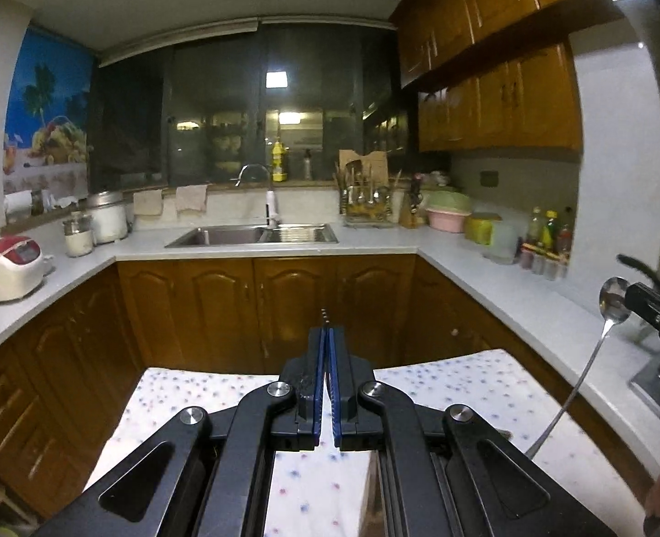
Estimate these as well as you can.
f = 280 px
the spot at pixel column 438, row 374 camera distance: 19.5 in.
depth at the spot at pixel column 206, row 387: 17.4 in.
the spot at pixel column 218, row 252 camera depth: 43.5 in.
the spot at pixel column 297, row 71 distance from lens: 59.2 in.
